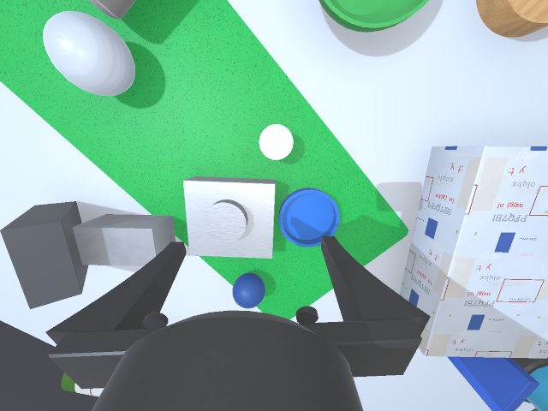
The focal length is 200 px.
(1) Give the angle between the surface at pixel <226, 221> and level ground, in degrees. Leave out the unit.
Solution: 0
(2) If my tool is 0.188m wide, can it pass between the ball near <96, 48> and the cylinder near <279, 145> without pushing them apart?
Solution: No.
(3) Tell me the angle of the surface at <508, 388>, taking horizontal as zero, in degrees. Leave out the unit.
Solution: 90
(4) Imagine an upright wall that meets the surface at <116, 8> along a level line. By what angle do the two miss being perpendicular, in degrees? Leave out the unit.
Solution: 80
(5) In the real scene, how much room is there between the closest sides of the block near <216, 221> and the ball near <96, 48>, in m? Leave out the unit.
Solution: 0.093
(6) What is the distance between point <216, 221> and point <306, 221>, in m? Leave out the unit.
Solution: 0.103
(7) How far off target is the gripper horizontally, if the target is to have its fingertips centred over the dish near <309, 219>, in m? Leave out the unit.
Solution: 0.057
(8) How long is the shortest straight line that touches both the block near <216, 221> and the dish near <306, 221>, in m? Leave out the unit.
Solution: 0.005
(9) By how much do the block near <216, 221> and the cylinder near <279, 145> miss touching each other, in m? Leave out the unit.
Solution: 0.023
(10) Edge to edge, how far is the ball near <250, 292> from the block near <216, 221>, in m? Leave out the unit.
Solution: 0.030
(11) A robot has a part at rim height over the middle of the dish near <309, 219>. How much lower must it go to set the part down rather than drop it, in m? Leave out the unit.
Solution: 0.011
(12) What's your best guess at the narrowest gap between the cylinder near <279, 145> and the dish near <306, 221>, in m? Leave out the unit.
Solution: 0.040
